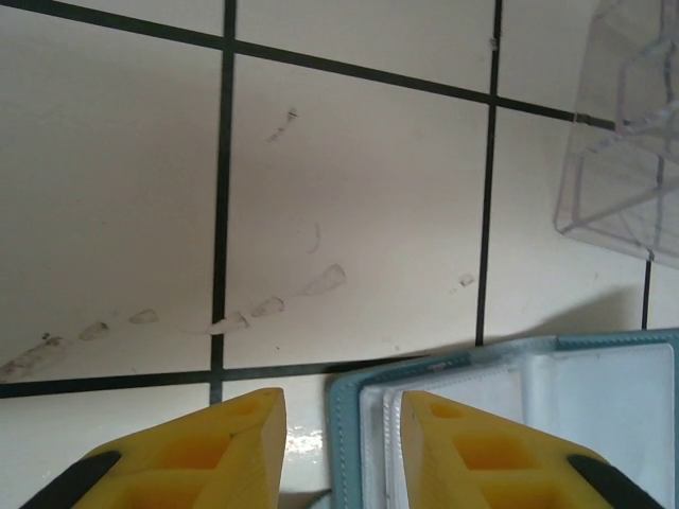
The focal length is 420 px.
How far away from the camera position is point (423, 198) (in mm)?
153

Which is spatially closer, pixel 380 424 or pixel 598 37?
pixel 380 424

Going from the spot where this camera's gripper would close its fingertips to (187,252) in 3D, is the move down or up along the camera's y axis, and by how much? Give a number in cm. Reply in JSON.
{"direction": "up", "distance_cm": 3.5}

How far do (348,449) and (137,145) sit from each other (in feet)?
0.381

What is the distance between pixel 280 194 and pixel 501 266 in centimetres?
9.3

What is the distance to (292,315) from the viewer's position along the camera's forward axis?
0.137 metres

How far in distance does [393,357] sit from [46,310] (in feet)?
0.355

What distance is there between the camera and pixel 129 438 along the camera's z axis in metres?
0.069

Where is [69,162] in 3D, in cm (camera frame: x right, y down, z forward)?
(-7.2, -2.5, 11.2)

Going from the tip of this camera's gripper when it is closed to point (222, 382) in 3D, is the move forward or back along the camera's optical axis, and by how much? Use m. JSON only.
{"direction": "forward", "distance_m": 0.036}

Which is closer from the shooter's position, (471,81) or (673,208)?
(471,81)

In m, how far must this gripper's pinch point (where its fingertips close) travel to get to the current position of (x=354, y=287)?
0.056

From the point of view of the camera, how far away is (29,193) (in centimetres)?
10.9

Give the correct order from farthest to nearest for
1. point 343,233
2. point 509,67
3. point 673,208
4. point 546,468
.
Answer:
point 673,208 → point 509,67 → point 343,233 → point 546,468

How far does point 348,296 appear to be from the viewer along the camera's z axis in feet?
0.471

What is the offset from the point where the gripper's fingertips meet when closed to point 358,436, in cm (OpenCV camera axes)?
(0.6, 2.7, 4.8)

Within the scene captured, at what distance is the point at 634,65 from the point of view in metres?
0.189

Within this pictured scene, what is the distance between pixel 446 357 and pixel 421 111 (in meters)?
0.091

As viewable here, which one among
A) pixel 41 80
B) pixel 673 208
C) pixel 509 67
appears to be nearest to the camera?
pixel 41 80

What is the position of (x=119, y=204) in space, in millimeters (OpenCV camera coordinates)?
(-61, -15, 116)

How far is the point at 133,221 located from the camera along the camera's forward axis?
4.65 inches

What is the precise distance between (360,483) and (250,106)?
0.129 metres

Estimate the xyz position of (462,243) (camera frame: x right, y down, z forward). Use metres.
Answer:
(0.047, -0.005, 0.160)

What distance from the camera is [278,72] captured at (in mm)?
131

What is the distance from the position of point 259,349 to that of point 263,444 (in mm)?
63

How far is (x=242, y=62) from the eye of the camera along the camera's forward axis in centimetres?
12.7

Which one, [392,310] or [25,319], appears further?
[392,310]
